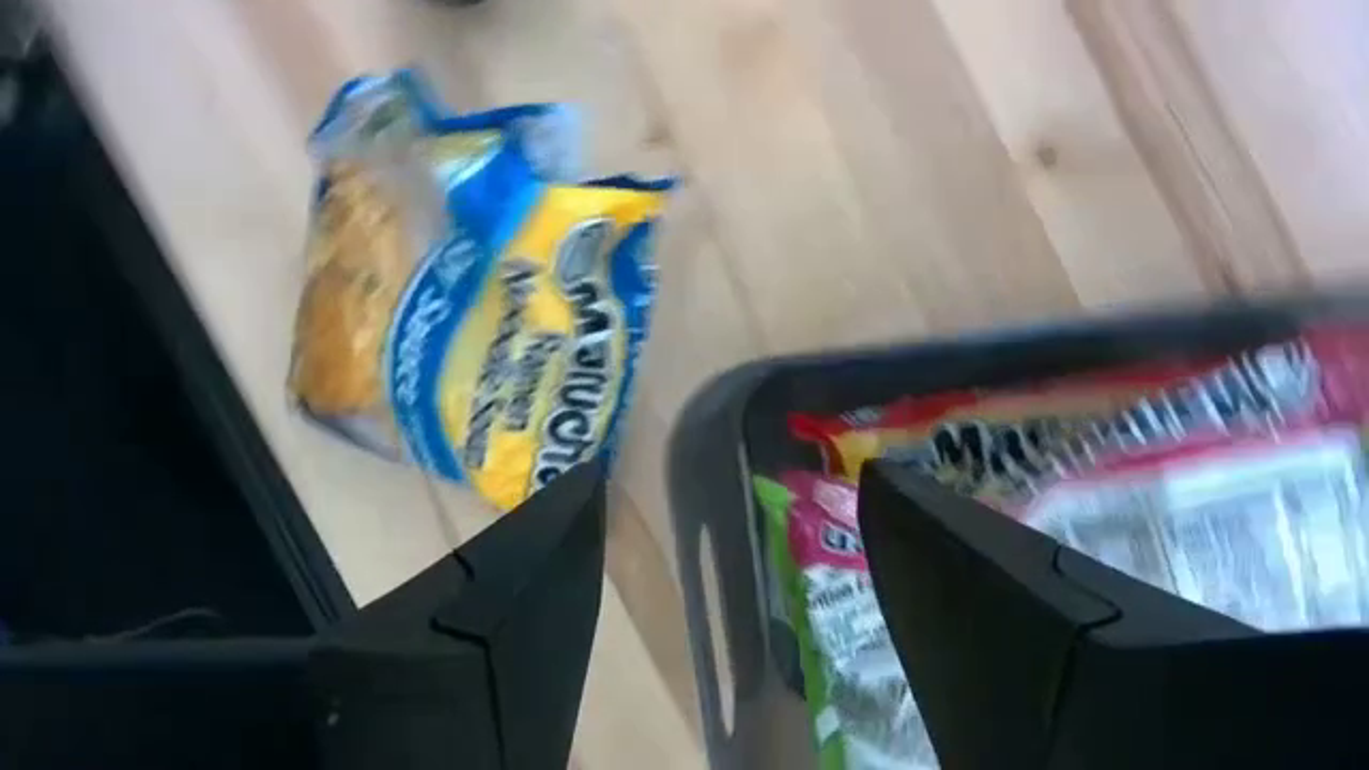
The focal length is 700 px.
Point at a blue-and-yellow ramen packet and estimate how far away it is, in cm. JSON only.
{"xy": [473, 317], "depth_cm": 17.5}
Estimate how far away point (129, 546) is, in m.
0.277
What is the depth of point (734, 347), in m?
0.229
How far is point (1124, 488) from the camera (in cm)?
13.4
